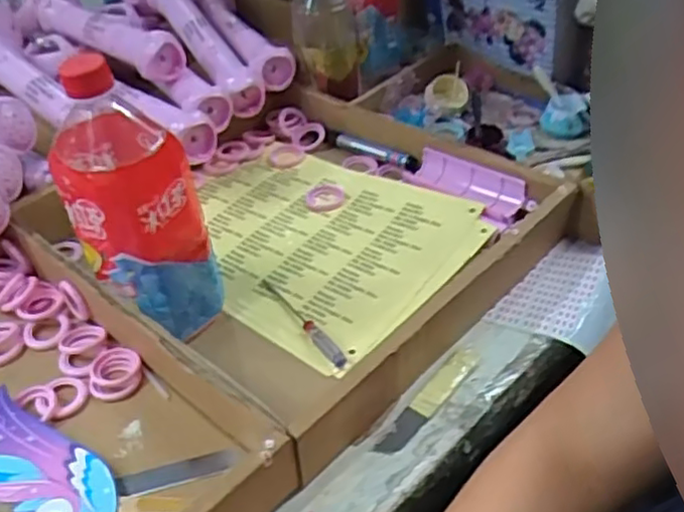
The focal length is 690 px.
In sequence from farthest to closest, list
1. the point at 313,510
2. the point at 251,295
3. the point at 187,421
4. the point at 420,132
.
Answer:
1. the point at 420,132
2. the point at 251,295
3. the point at 187,421
4. the point at 313,510

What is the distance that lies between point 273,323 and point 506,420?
194 mm

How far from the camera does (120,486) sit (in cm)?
44.2

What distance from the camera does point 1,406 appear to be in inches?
18.75

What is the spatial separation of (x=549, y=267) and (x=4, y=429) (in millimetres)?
447

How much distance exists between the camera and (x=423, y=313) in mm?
558

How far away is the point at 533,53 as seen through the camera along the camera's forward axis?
772mm

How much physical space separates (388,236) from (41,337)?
30.9 cm

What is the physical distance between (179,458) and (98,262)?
0.522ft

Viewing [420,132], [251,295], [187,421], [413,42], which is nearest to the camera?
[187,421]

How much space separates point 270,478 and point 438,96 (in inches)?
21.22

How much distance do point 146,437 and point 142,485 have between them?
0.127 ft

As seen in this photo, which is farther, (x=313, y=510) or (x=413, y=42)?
(x=413, y=42)

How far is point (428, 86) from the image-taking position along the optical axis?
794 mm

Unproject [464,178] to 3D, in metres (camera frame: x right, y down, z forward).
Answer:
(0.118, -0.074, 0.670)

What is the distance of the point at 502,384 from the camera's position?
0.504 m

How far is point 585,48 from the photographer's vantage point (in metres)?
0.773

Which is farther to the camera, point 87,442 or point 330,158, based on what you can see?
point 330,158

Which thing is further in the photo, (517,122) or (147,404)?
(517,122)

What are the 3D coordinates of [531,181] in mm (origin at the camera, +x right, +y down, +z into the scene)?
(169, -66, 626)

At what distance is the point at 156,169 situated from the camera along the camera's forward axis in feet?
1.483

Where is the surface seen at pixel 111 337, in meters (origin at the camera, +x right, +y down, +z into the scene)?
(-0.187, 0.066, 0.550)

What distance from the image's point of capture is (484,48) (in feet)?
2.724
